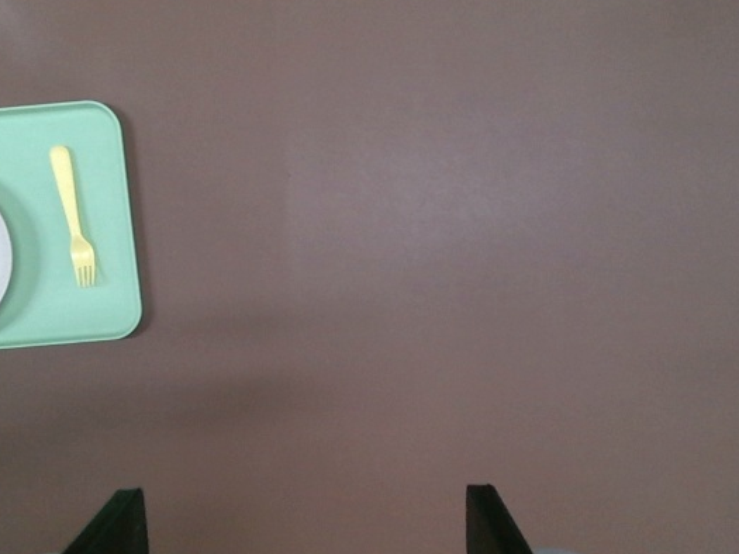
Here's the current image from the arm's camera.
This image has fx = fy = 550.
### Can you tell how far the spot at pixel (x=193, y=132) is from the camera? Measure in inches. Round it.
24 inches

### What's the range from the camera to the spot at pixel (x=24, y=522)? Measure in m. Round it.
0.62 meters

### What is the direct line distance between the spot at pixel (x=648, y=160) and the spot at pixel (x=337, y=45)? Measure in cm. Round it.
37 centimeters

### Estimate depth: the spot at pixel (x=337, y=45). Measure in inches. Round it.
24 inches

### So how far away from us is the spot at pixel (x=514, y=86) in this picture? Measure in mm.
617 millimeters

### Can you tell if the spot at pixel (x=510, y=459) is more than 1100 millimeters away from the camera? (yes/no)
no

